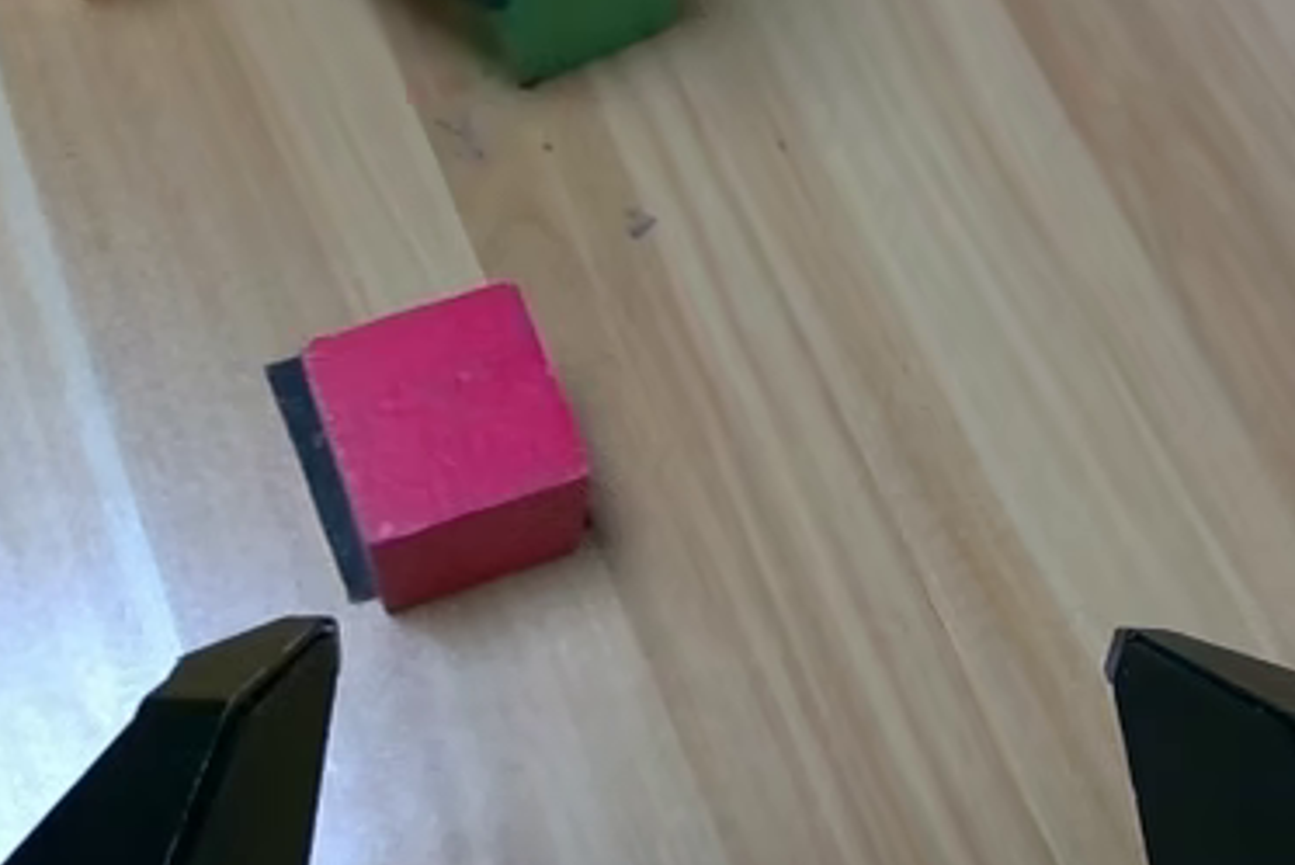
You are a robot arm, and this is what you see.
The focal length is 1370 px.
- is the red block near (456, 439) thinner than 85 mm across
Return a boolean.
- True
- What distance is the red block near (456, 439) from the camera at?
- Roughly 23.1 cm.
